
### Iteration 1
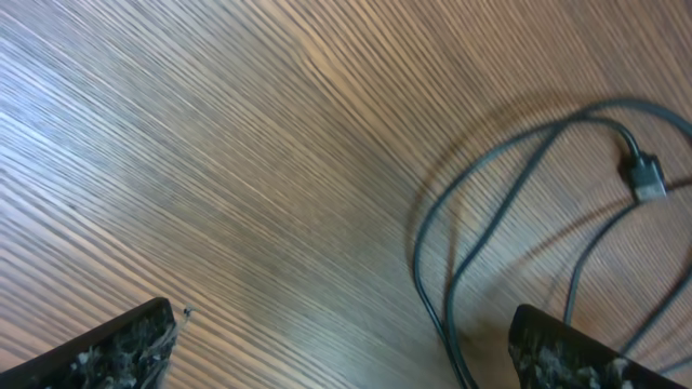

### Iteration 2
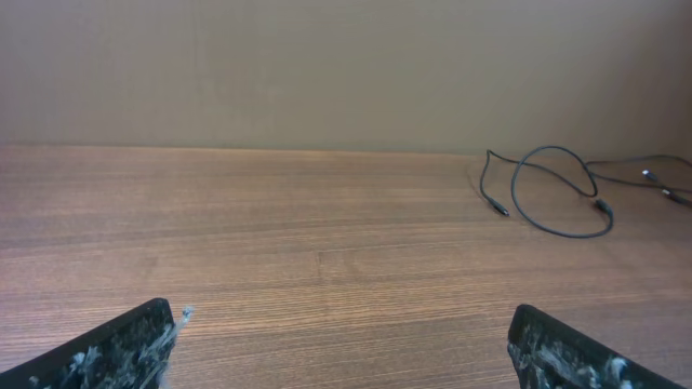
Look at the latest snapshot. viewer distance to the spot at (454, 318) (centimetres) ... 32.4
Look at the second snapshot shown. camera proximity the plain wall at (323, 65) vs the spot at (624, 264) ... spot at (624, 264)
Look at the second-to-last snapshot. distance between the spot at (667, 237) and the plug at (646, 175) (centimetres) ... 6.3
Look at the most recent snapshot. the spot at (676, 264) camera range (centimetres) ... 44.0
